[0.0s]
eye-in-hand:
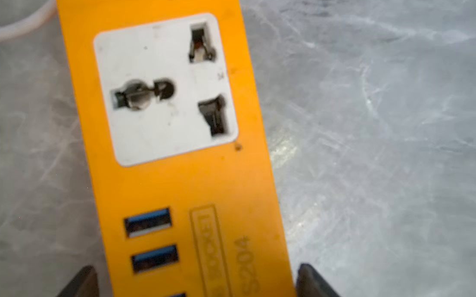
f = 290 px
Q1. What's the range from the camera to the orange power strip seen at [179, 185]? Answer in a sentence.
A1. From the viewpoint of this photo, the orange power strip seen at [179, 185] is 79 millimetres away.

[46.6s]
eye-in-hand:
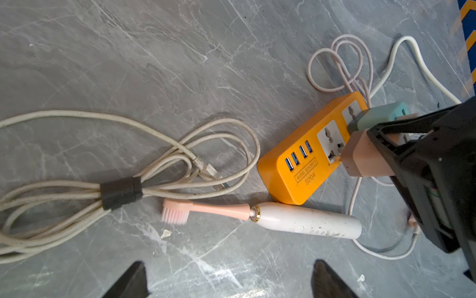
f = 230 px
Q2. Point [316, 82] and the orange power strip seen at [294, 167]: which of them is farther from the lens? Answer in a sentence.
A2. Of the two, point [316, 82] and the orange power strip seen at [294, 167], the farther is point [316, 82].

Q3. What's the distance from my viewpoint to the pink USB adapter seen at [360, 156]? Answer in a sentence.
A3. In camera coordinates, the pink USB adapter seen at [360, 156] has a depth of 225 millimetres.

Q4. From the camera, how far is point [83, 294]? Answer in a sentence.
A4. The estimated depth of point [83, 294] from the camera is 158 millimetres.

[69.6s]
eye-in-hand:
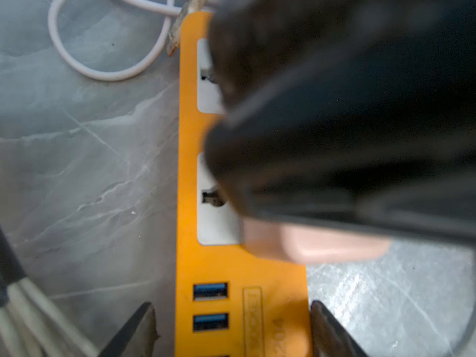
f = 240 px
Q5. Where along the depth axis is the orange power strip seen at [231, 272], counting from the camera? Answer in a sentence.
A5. Along the camera's viewing axis, the orange power strip seen at [231, 272] is 90 millimetres out.

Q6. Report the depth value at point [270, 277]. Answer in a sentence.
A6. The image puts point [270, 277] at a depth of 91 millimetres.

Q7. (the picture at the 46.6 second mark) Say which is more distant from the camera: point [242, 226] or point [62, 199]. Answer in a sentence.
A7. Of point [242, 226] and point [62, 199], the one sitting further away is point [242, 226].

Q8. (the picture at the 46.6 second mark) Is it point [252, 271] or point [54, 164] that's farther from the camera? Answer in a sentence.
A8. Of the pair point [252, 271] and point [54, 164], the one farther out is point [252, 271].

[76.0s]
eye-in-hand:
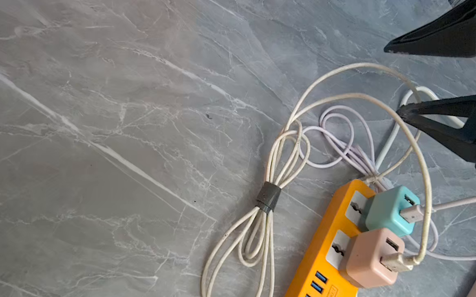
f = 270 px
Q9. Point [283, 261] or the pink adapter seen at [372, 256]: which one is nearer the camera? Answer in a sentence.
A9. Of point [283, 261] and the pink adapter seen at [372, 256], nearest the camera position is the pink adapter seen at [372, 256].

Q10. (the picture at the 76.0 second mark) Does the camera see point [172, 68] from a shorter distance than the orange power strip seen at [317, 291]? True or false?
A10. False.

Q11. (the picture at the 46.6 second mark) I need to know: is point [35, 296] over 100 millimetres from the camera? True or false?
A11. True.

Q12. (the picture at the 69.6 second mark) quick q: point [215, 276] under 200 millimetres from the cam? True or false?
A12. True.

